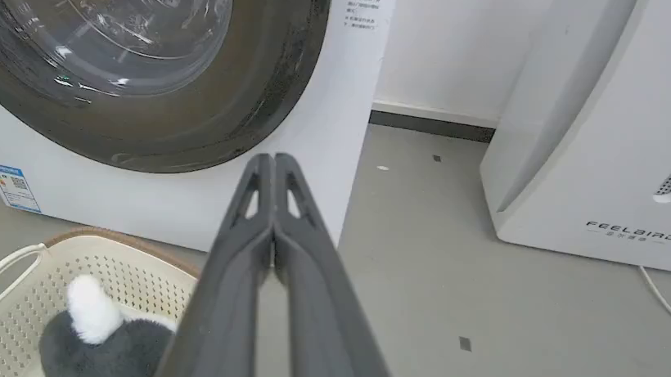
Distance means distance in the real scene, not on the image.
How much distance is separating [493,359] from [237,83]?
0.544 m

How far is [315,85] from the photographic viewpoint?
435 millimetres

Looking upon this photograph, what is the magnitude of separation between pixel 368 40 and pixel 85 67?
35.9cm

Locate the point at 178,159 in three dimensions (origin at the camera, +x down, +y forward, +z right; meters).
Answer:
(-0.035, 0.472, -0.191)

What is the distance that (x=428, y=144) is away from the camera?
1.043 m

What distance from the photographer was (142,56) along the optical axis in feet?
1.541

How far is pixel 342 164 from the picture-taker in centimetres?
50.7

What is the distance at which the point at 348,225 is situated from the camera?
2.642 ft

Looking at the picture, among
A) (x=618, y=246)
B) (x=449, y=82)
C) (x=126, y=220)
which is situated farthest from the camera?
(x=449, y=82)

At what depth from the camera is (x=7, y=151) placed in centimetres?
56.0

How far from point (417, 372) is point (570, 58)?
49.7 centimetres

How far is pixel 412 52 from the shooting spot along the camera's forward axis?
0.920 m

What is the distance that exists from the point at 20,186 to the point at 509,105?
910 mm

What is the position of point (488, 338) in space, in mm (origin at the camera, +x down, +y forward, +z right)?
(224, 683, 227)

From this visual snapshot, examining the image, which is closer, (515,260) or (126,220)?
(126,220)

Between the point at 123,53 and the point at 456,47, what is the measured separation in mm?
697

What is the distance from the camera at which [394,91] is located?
3.238 feet

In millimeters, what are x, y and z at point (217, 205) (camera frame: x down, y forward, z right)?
(26, 582, -174)

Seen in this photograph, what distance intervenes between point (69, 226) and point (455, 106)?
87.2 centimetres

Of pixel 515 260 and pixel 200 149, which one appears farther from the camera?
pixel 515 260

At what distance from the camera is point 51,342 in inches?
18.10

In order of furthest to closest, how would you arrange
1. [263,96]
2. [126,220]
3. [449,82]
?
[449,82]
[126,220]
[263,96]

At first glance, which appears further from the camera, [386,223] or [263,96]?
[386,223]
